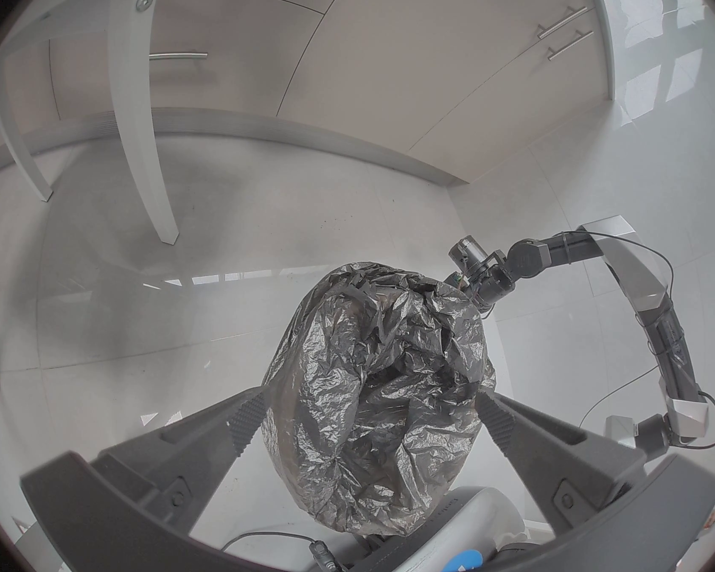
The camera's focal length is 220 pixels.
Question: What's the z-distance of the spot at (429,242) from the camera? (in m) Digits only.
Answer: 0.712

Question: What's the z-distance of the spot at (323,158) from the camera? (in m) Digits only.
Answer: 0.569

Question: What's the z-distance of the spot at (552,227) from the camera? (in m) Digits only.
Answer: 0.601

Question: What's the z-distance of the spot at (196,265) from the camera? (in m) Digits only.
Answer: 0.332

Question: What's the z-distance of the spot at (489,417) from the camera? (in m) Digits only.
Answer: 0.076

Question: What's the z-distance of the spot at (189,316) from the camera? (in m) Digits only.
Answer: 0.307

